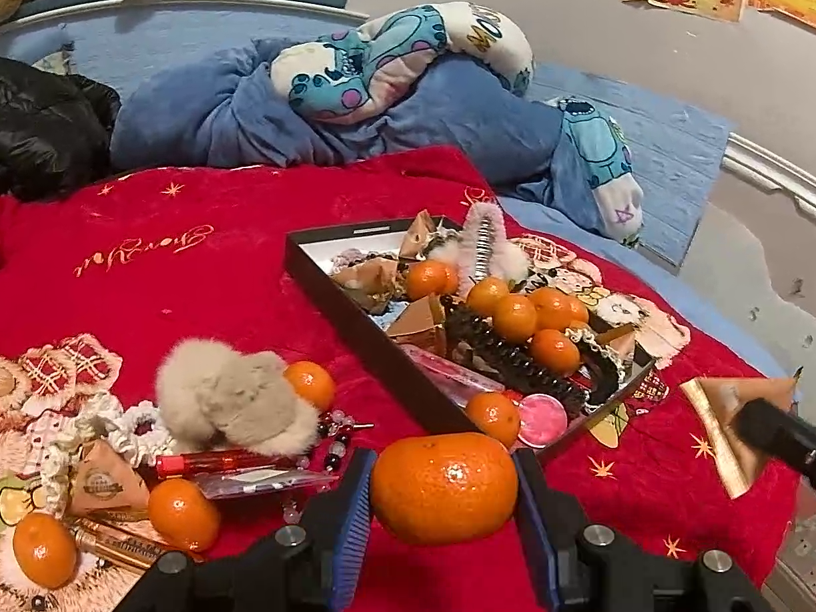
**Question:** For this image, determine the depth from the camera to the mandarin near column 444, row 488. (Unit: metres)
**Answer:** ~0.099m

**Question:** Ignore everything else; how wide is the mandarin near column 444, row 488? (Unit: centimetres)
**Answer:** ~3.9cm

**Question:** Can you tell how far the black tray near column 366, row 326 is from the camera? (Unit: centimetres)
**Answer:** ~29.2cm

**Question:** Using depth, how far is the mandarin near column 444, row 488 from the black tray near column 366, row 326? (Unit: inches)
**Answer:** ~8.2in

